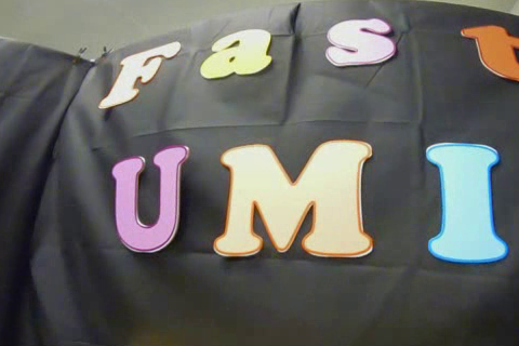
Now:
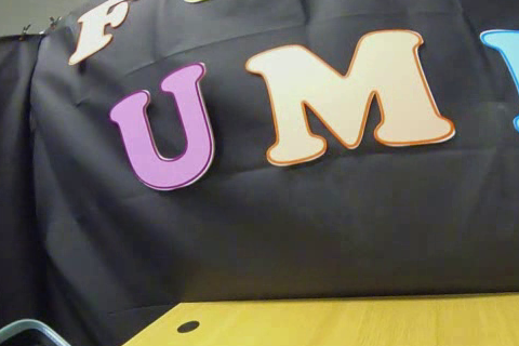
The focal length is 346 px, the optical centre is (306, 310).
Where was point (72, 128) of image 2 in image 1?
[83, 169]
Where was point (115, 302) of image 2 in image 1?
[73, 332]
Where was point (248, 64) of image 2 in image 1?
[223, 156]
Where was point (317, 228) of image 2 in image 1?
[238, 313]
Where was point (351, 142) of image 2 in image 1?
[282, 246]
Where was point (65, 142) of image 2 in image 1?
[74, 179]
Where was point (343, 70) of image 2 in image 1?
[293, 177]
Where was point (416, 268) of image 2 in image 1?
out of view
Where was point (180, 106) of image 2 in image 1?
[161, 182]
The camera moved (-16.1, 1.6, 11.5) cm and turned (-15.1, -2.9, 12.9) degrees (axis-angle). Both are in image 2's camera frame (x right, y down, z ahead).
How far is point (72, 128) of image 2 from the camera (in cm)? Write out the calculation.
Match in image 1: (83, 169)
Lens distortion: too large to triangulate
Estimated depth ≈ 66.1 cm
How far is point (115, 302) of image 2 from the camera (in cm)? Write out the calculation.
Match in image 1: (73, 332)
Lens distortion: too large to triangulate
Estimated depth ≈ 88.0 cm
